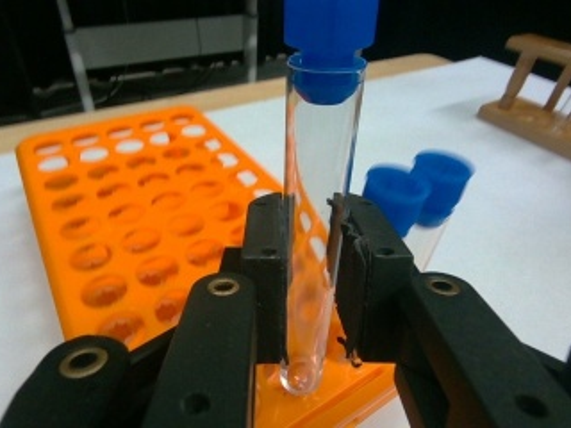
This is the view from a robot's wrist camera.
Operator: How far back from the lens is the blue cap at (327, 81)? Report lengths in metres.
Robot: 0.06 metres
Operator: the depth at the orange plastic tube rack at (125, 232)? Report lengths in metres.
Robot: 0.18 metres
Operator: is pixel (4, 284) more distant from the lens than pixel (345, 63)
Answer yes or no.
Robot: yes
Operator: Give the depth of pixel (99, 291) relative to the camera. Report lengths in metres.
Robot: 0.16 metres
